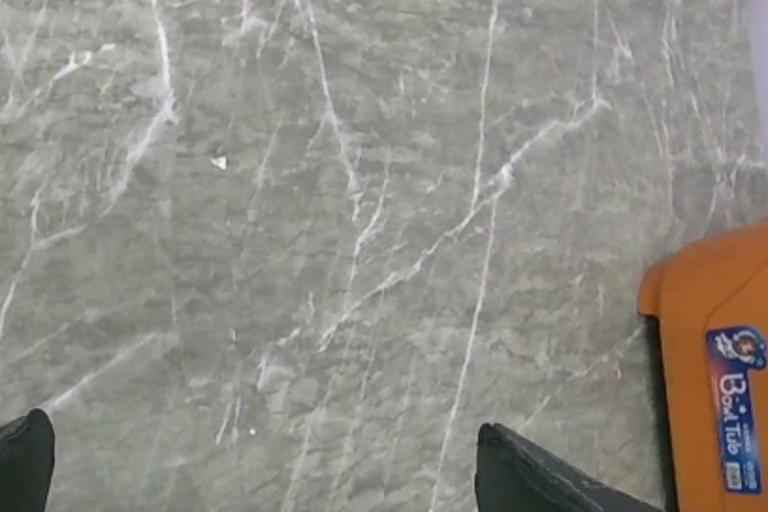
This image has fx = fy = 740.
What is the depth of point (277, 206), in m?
0.450
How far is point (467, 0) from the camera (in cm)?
55.1
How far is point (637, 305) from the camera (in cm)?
61.0
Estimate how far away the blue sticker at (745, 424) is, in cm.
52.5
